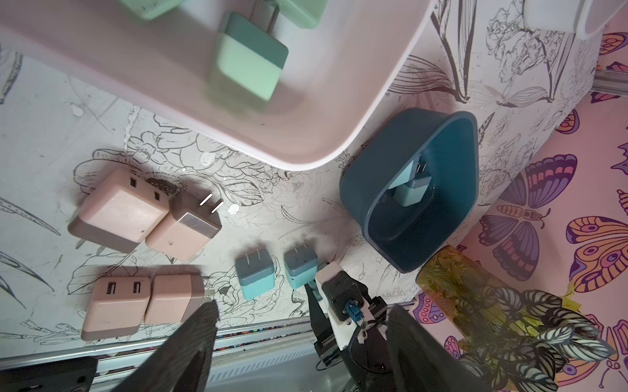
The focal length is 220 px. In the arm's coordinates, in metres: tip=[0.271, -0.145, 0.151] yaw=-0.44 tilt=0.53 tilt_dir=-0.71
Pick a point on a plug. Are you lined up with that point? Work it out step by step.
Plug: pixel (121, 294)
Going straight down, the gripper lands at: (225, 169)
Offset right in the picture: about -0.106 m
Offset up in the picture: about -0.077 m
Picture right, in the arm's axes = (cos(yaw), sin(yaw)) = (cos(-0.44), sin(-0.44)) = (0.905, -0.426)
Picture up, in the arm's axes = (-sin(yaw), cos(yaw)) = (0.426, 0.905)
Move = offset right * picture right + offset up * picture up = -0.106 * (0.905, -0.426) + (-0.077) * (0.426, 0.905) = (-0.129, -0.025) m
New position = tip + move = (0.271, -0.145) + (-0.129, -0.025) = (0.142, -0.170) m
Distance to move = sqrt((-0.129)^2 + (-0.025)^2) = 0.131 m
Lined up (within 0.02 m)? 0.131 >= 0.02, so no
